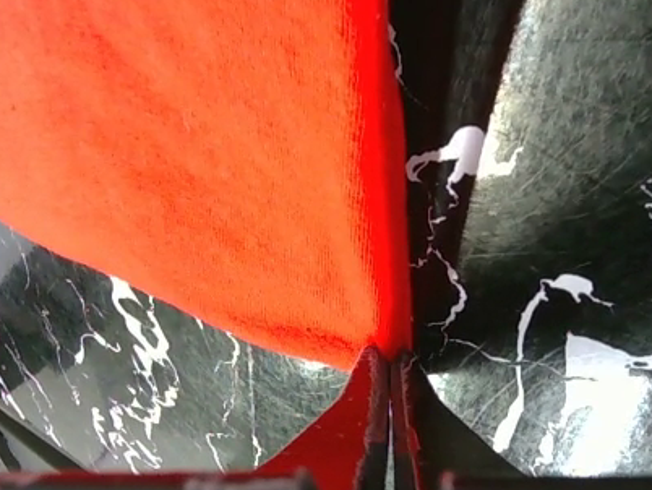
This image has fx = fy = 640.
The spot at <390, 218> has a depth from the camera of 0.12 metres.
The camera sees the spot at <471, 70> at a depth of 0.10 metres.
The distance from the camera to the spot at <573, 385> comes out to 0.12 metres.
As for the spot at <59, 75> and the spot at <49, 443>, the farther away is the spot at <49, 443>.
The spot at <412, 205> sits 0.12 metres from the camera.
